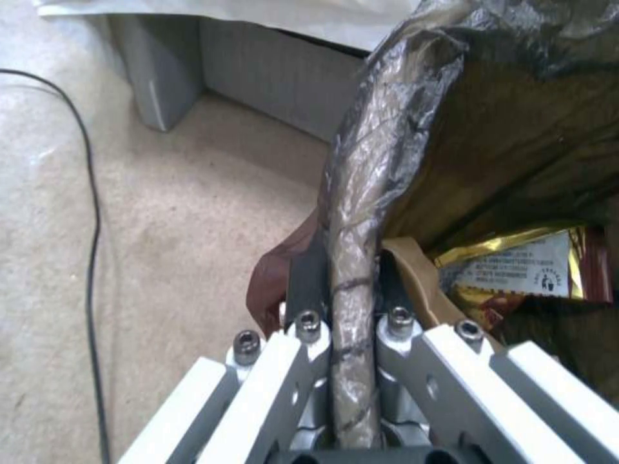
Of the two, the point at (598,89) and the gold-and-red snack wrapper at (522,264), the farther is the gold-and-red snack wrapper at (522,264).
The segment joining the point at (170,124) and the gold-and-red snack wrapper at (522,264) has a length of 65.4 centimeters.
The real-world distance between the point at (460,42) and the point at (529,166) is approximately 8.6 centimeters.
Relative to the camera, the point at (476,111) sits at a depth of 14.3 centimeters.
